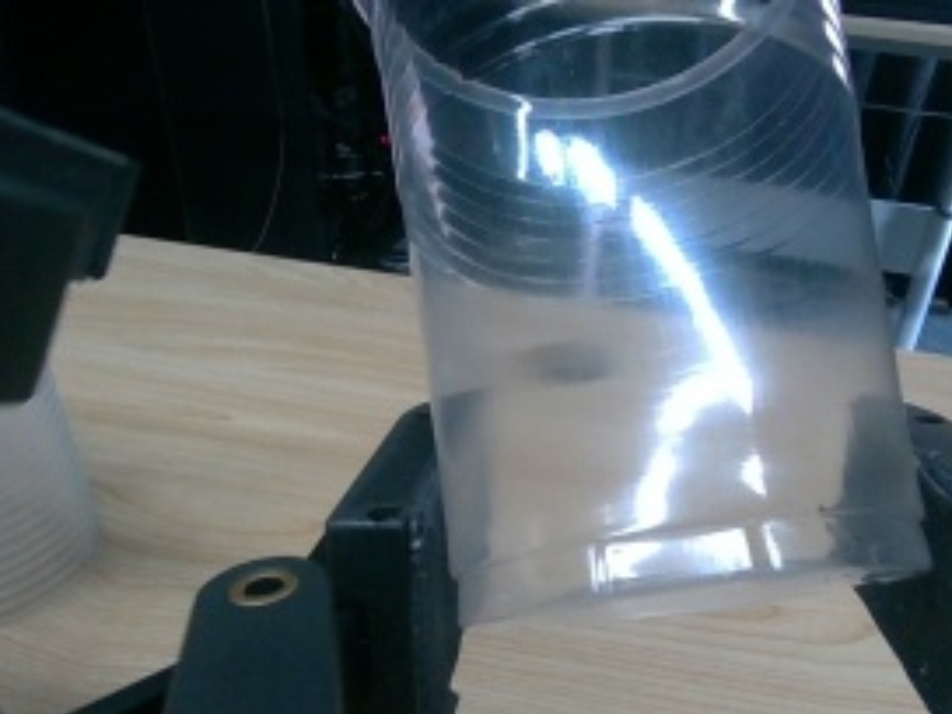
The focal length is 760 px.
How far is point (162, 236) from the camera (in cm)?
152.5
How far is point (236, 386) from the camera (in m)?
0.371
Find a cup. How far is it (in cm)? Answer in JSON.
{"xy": [638, 313], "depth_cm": 7.4}
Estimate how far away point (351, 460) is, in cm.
32.9
